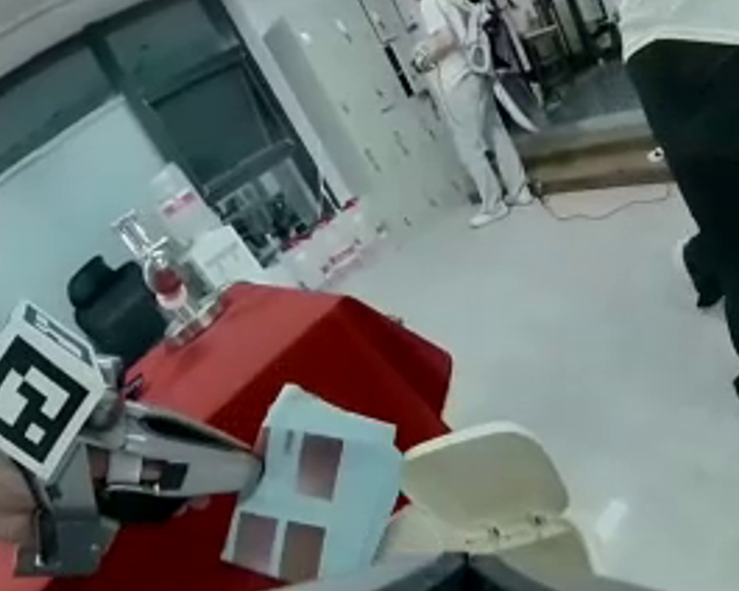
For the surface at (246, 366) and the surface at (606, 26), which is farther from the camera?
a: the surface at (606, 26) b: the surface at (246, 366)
a
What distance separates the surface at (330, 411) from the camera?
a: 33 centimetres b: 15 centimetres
a
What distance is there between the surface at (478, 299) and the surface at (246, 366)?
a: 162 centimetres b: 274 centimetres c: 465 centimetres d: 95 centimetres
a
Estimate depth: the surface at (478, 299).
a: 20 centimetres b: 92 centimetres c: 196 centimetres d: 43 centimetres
c
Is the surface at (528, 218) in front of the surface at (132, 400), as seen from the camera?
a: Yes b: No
b
